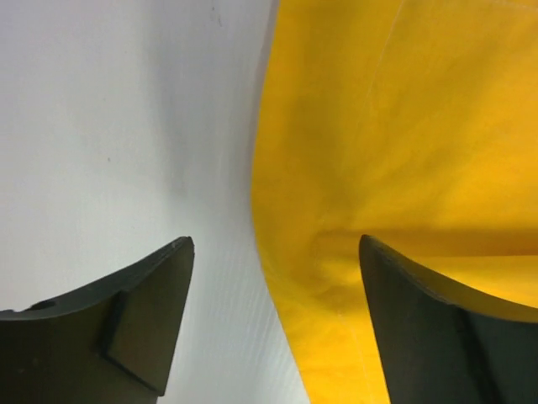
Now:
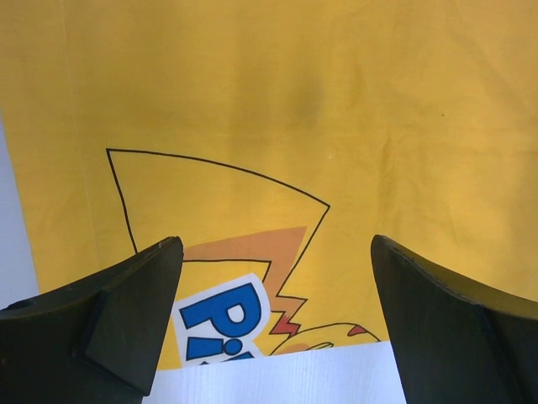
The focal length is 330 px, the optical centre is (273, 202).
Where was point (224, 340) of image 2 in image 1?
out of view
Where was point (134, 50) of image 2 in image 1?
[408, 195]
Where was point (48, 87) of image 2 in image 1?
[286, 212]
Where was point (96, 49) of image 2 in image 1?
[360, 185]
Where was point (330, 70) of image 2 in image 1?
out of view
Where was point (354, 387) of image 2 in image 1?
out of view
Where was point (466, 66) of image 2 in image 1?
out of view
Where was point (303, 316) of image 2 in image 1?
out of view
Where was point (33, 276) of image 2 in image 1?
[201, 362]
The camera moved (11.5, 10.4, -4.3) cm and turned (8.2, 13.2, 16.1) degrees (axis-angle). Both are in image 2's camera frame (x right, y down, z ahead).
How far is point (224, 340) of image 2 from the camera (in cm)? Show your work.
Same point in image 1: out of view, so can't triangulate
Estimated depth ≈ 29.3 cm
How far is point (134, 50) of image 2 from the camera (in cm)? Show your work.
Same point in image 1: (408, 195)
Lens distortion: small
Without the rotation = (408, 195) rotated by (-8.2, -13.2, -16.1) degrees = (326, 216)
Disparity in x = 326 − 134 = 192 px
Pixels from centre = 326 − 273 = 53 px
Depth = (focal length × move right − pixels from centre × move ahead) ÷ disparity = (330 × 11.5 − 53 × (-4.3)) ÷ 192 = (3795 − (-227.9)) ÷ 192 = 4022.9 ÷ 192 = 21.0 cm
